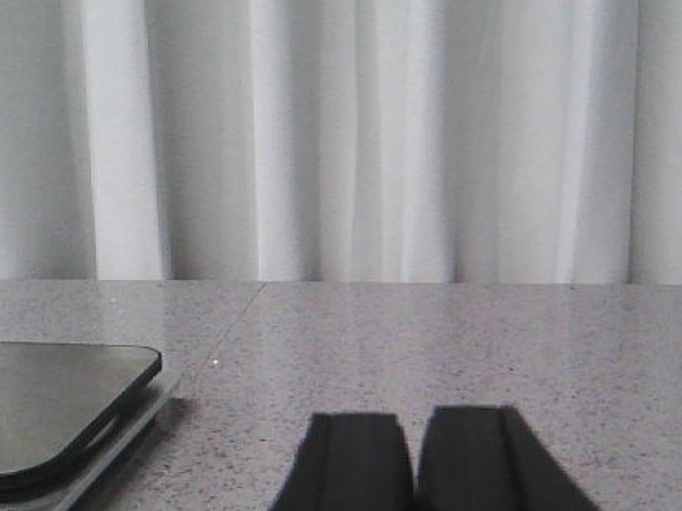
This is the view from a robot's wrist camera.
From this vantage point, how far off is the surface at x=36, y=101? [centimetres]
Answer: 77.0 cm
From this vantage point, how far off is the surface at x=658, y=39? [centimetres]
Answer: 67.6 cm
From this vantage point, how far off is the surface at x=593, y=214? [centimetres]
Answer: 70.5 cm
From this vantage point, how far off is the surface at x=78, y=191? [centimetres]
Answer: 80.0 cm
